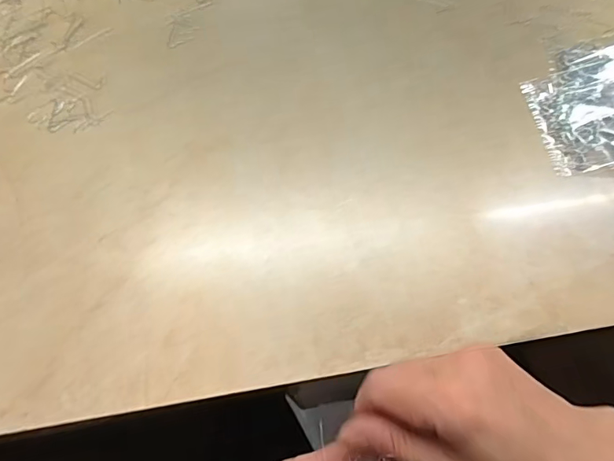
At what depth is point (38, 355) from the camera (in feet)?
1.030

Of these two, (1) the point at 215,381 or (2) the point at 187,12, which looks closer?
(1) the point at 215,381

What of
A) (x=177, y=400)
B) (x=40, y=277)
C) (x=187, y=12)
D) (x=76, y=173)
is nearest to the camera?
(x=177, y=400)

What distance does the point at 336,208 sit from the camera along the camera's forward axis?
0.350 m

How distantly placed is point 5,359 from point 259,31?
323mm

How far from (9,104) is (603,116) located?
1.635 feet

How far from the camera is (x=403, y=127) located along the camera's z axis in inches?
14.68

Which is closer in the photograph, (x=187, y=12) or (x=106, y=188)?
(x=106, y=188)

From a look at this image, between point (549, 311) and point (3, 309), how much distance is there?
368 millimetres

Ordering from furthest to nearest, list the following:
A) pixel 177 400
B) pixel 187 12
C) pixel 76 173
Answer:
pixel 187 12 > pixel 76 173 > pixel 177 400

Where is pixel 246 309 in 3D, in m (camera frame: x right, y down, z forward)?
(-0.040, 0.052, 0.324)

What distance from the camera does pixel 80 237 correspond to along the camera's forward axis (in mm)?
351

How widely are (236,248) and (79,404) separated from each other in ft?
0.434

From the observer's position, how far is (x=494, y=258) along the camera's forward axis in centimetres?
32.9

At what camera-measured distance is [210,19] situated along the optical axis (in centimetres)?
43.7

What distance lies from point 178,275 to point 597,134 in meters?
0.348

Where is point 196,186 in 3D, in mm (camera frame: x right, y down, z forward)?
(-85, -36, 367)

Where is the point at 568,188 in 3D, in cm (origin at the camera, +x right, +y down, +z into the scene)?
(20.7, -3.3, 34.8)

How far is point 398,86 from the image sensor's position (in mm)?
389

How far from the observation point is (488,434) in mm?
208

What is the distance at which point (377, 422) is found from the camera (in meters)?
0.242

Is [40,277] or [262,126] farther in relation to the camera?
[262,126]

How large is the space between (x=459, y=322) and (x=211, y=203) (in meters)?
0.200
